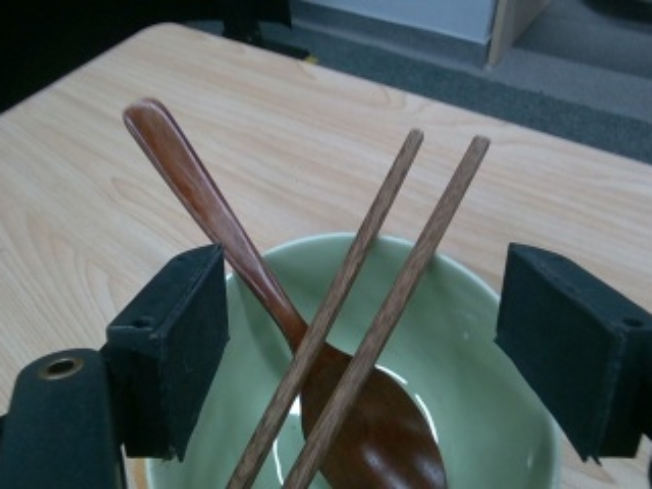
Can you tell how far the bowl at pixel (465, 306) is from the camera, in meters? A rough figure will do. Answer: 0.16 m
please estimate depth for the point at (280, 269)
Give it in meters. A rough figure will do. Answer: 0.17 m
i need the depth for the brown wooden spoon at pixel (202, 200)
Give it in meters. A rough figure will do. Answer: 0.16 m
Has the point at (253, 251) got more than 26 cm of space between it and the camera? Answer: Nope
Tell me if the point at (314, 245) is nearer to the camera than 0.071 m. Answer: Nope
